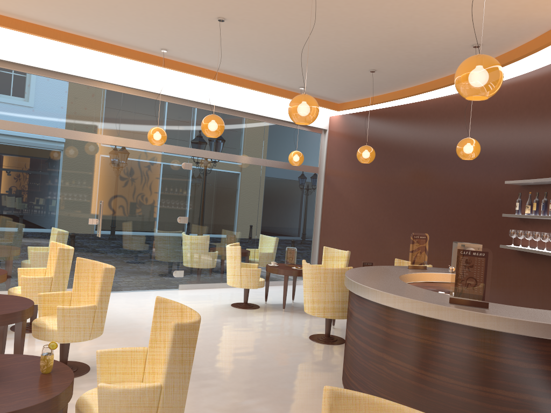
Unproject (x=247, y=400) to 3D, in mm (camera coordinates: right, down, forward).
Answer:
(-244, 1674, 4119)

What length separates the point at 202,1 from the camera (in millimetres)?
5550

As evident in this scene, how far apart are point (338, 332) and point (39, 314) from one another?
3.84m

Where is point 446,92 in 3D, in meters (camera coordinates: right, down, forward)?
(2.93, -1.96, 8.19)

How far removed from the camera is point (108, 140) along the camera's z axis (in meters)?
7.96

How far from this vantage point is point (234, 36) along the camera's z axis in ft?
21.7

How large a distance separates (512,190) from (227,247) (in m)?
4.33

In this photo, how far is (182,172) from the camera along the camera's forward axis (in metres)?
8.77

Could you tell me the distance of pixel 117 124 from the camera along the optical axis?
8.03 metres

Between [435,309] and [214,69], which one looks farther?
[214,69]

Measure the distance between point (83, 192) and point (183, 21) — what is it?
130 inches

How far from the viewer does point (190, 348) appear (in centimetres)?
274

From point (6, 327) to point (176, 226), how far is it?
449cm

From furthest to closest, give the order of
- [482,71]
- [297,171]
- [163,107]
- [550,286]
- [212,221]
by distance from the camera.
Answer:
[297,171] > [212,221] > [163,107] > [550,286] > [482,71]

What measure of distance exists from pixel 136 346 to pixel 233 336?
1.24m

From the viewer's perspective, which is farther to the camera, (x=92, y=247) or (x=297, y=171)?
(x=297, y=171)

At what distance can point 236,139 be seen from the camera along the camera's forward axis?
942cm

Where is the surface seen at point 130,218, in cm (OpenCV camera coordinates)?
(-250, 21, 824)

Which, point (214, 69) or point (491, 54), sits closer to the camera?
point (491, 54)

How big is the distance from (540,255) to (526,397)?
353 cm

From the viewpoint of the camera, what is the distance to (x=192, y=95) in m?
8.73

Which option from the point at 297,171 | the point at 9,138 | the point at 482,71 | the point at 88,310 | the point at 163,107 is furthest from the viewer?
the point at 297,171

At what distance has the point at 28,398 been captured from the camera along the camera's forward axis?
229cm
